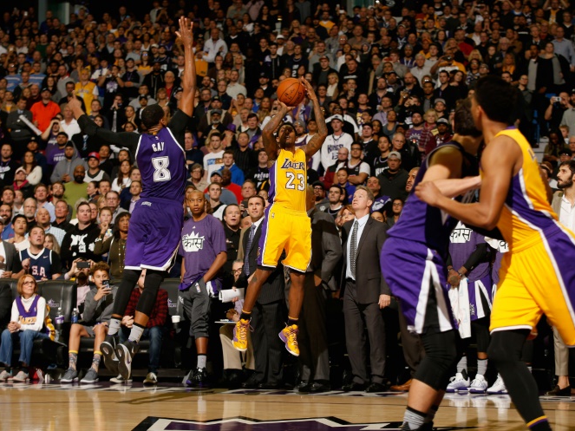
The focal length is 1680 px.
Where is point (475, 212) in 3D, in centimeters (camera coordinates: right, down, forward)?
(95, -1, 852)

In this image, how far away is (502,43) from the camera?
29222 mm

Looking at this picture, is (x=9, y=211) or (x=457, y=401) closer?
(x=457, y=401)

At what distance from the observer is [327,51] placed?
3313 cm

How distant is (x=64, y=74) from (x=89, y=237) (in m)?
13.4

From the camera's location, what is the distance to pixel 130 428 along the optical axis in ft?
36.3

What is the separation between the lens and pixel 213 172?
1034 inches

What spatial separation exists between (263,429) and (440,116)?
15.6 m

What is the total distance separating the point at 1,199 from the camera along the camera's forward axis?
28.1 metres

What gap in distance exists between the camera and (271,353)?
1786 centimetres

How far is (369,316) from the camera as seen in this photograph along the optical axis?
17.3m

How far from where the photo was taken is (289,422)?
38.1 feet

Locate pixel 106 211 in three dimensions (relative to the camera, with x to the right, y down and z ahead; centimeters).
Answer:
(-253, -6, 2349)

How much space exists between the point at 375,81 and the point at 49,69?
9363 millimetres

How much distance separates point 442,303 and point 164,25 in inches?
1234

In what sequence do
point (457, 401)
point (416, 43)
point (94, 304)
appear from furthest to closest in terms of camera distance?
point (416, 43), point (94, 304), point (457, 401)

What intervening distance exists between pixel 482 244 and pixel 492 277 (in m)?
0.40

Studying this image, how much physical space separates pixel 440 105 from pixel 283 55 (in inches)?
308

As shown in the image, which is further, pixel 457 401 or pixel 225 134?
pixel 225 134

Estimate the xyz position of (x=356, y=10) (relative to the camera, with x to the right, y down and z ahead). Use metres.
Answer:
(1.47, -4.38, 35.98)

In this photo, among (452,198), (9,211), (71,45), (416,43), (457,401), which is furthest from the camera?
(71,45)

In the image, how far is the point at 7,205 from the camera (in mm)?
26664

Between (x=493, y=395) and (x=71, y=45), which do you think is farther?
(x=71, y=45)
